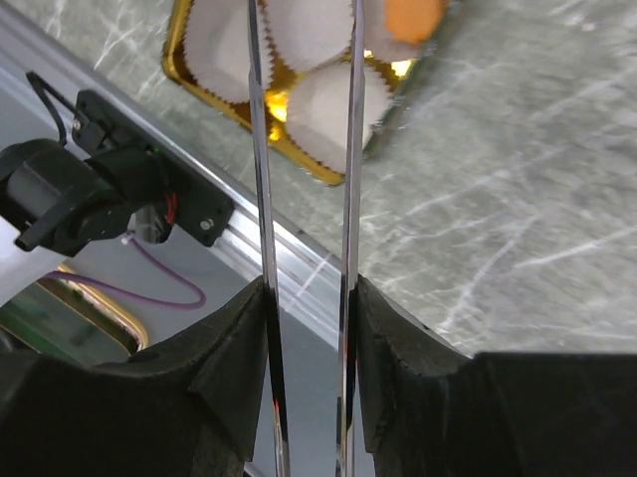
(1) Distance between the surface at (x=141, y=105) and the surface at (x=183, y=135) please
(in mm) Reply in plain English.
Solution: The surface at (x=141, y=105) and the surface at (x=183, y=135) are 54 millimetres apart.
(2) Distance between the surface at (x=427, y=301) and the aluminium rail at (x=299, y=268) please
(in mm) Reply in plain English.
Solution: The surface at (x=427, y=301) and the aluminium rail at (x=299, y=268) are 132 millimetres apart.
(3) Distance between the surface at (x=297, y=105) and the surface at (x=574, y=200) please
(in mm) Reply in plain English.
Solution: The surface at (x=297, y=105) and the surface at (x=574, y=200) are 217 millimetres apart.
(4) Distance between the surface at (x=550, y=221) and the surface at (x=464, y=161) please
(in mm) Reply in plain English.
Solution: The surface at (x=550, y=221) and the surface at (x=464, y=161) are 79 millimetres apart.
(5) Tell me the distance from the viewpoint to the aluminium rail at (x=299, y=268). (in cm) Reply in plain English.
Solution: The depth of the aluminium rail at (x=299, y=268) is 40.5 centimetres.
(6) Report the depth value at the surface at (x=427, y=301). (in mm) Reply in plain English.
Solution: The camera is separated from the surface at (x=427, y=301) by 367 millimetres.
